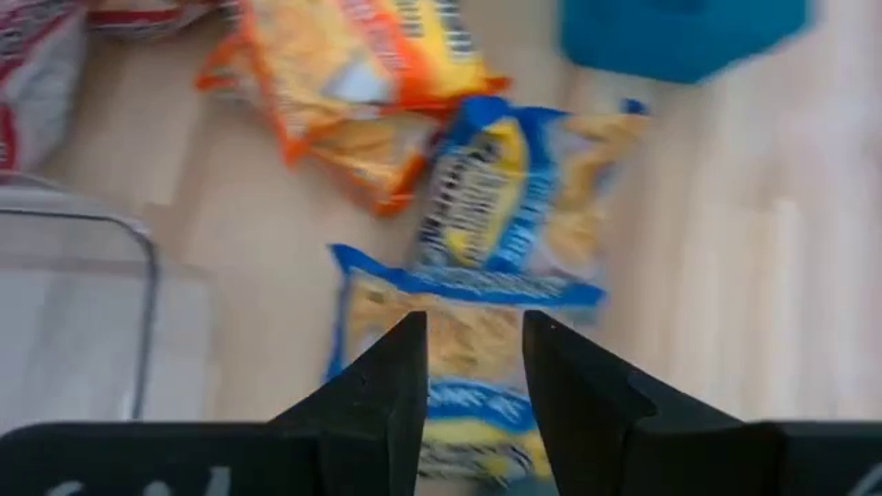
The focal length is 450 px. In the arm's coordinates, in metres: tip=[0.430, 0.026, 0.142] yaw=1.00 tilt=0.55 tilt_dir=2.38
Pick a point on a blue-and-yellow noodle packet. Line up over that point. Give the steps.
Blue-and-yellow noodle packet: pixel (525, 159)
Spot straight below the gripper: (425, 330)
Error right in the image ≈ 0.047 m
Error up in the image ≈ 0.087 m
Image right, in the arm's axes = (cos(yaw), sin(yaw)) = (cos(1.00), sin(1.00)) = (0.540, 0.841)
Image up, in the arm's axes = (-sin(yaw), cos(yaw)) = (-0.841, 0.540)
Move = error right × image right + error up × image up = 0.047 × (0.540, 0.841) + 0.087 × (-0.841, 0.540) = (-0.048, 0.087) m
New position = tip + move = (0.430, 0.026) + (-0.048, 0.087) = (0.382, 0.113) m
Length of the move = √((-0.048)² + 0.087²) = 0.099 m
Lined up to begin with (within 0.02 m)? 0.099 ≥ 0.02, so no
